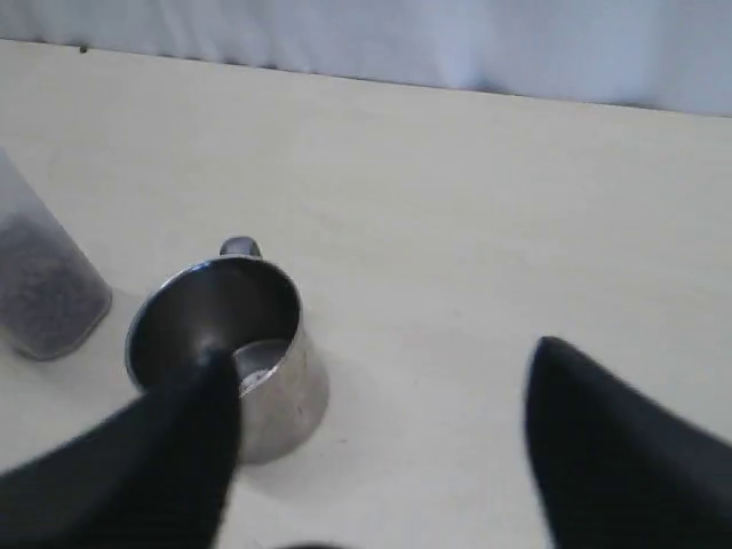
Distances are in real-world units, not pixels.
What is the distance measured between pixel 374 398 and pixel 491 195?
184mm

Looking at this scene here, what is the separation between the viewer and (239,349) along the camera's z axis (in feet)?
1.12

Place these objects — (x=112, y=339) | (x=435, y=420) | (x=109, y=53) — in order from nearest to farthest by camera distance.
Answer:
1. (x=435, y=420)
2. (x=112, y=339)
3. (x=109, y=53)

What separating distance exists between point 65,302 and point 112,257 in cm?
9.4

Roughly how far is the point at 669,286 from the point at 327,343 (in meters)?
0.21

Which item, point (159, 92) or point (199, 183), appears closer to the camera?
point (199, 183)

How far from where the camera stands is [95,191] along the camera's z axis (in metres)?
0.48

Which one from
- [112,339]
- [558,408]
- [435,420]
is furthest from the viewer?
[112,339]

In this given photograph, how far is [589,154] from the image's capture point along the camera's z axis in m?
0.44

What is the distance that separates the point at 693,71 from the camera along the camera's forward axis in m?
0.40

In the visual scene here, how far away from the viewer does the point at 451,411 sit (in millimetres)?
110

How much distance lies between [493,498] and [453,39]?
426mm

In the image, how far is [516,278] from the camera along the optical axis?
14.48 inches

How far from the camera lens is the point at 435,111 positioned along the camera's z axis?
19.64 inches

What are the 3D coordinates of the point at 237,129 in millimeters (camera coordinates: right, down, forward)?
(-117, -113, 519)

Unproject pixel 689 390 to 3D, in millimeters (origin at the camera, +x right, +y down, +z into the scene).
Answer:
(174, 74, 305)

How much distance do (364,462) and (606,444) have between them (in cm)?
24.2

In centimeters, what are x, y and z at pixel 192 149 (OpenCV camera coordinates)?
(-15.4, -9.3, 50.7)

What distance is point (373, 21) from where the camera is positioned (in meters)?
0.47

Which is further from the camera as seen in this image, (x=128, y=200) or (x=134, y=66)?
(x=134, y=66)

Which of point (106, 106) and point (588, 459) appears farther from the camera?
point (106, 106)

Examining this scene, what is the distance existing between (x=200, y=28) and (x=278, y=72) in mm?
83

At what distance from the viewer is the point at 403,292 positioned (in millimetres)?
371
